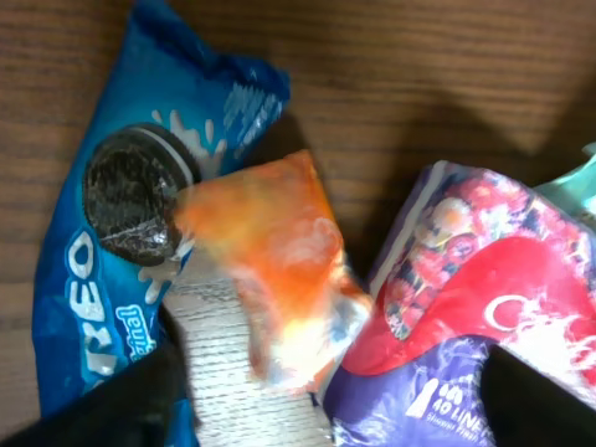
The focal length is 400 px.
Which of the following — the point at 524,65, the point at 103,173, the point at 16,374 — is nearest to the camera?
the point at 103,173

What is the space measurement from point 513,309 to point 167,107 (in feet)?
0.461

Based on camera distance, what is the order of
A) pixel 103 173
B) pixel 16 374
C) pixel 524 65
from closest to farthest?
pixel 103 173, pixel 16 374, pixel 524 65

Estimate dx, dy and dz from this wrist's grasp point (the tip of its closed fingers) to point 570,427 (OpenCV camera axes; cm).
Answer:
(3.5, -0.3, -3.8)

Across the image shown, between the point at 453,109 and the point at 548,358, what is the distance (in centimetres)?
11.5

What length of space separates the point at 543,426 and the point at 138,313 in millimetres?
115

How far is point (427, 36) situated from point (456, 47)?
0.051ft

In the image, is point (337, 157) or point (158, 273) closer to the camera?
point (158, 273)

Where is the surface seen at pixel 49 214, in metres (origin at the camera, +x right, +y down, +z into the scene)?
(-0.094, -0.004, 0.159)

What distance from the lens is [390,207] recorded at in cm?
19.0

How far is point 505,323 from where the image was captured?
0.143m

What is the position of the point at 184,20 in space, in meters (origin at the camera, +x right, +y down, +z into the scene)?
(-0.043, -0.077, 0.155)

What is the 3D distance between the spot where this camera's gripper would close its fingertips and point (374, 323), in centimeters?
6.1

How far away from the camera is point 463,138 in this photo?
0.191m

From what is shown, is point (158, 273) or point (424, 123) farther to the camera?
point (424, 123)

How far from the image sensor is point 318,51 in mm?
168

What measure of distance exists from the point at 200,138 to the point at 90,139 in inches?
1.36

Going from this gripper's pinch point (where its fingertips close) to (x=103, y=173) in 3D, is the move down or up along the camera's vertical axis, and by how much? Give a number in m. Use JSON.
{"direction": "up", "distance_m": 0.050}

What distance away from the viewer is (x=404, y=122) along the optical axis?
0.600 ft

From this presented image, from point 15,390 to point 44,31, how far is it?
0.457ft

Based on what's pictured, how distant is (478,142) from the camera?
7.61 inches

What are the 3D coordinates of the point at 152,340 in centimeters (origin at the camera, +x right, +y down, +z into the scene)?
(-4.8, 3.9, 13.6)

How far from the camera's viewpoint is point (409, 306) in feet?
0.473

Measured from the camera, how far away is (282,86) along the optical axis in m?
0.145

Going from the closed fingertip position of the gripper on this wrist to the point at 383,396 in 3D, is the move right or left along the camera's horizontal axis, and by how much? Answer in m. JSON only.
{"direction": "right", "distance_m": 0.026}

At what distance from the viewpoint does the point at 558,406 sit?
0.062 m
